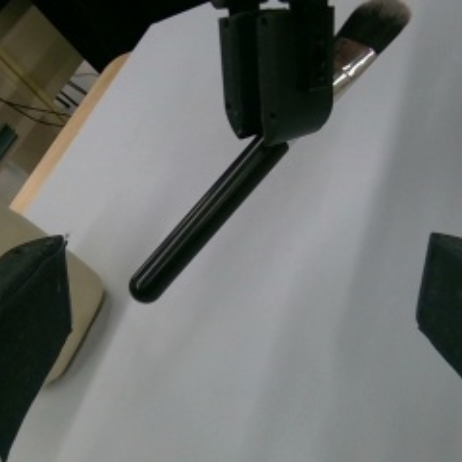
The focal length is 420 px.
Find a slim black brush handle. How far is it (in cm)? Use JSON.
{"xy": [258, 158], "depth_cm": 14.2}
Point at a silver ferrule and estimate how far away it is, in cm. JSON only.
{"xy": [355, 56], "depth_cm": 14.3}
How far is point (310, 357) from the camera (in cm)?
17.8
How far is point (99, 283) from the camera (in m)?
0.264
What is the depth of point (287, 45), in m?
0.119
